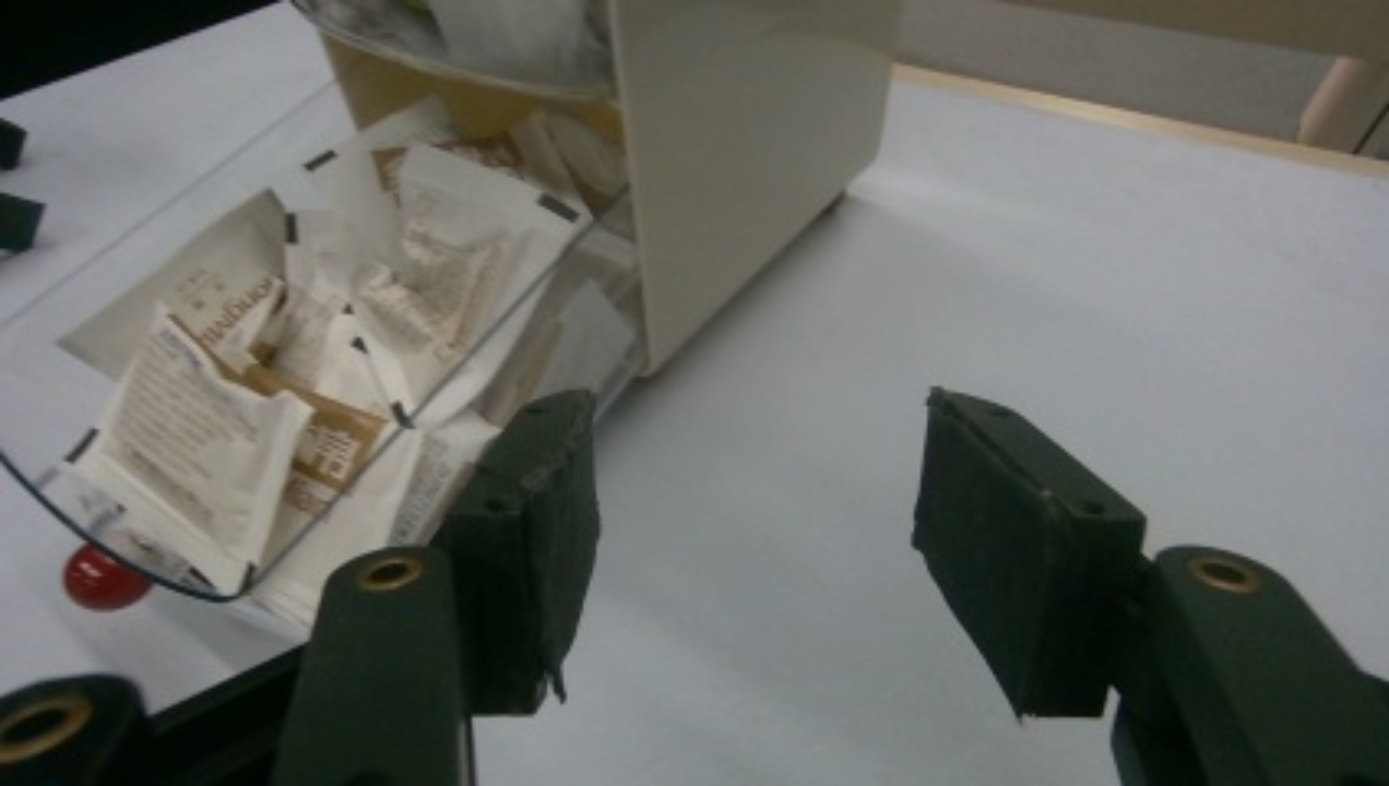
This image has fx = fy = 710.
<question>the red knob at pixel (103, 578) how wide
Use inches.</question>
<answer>0.4 inches</answer>
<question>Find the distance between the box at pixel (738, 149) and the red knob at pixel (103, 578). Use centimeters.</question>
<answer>18.8 centimeters</answer>
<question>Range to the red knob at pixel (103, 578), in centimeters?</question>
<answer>15.7 centimeters</answer>
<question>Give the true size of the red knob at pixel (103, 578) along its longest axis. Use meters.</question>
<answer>0.016 meters</answer>
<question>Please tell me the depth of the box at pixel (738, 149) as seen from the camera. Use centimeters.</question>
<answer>20.3 centimeters</answer>
